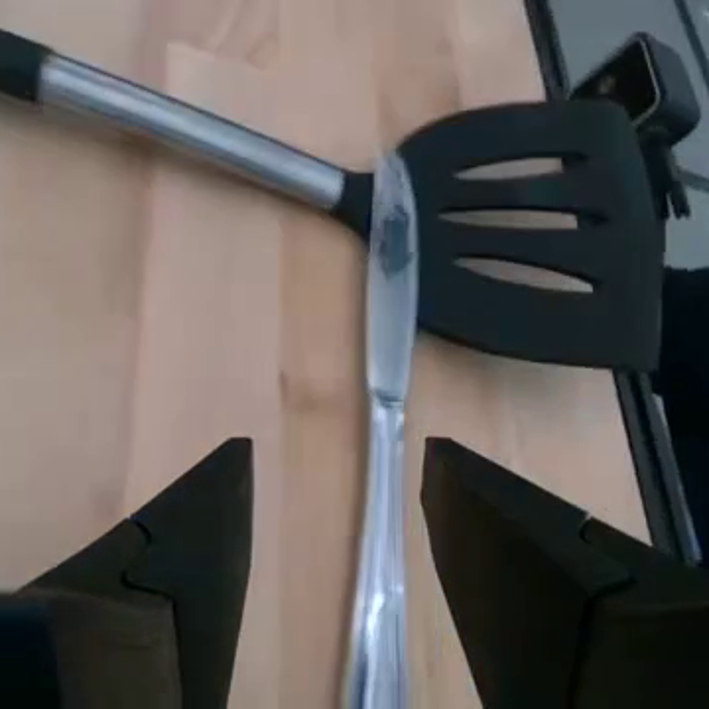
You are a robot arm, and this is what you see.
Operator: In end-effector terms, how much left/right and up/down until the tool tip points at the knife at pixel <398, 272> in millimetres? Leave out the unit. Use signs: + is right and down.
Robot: [+32, -6]
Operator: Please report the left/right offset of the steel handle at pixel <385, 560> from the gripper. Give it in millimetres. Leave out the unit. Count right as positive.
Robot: +21
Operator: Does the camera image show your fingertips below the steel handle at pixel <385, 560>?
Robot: no
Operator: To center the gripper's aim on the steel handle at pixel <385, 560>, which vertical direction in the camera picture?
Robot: down
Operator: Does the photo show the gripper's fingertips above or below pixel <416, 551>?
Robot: above
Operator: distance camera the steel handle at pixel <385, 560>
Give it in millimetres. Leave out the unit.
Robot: 195
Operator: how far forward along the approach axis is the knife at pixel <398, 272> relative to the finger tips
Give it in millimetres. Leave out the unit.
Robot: 134
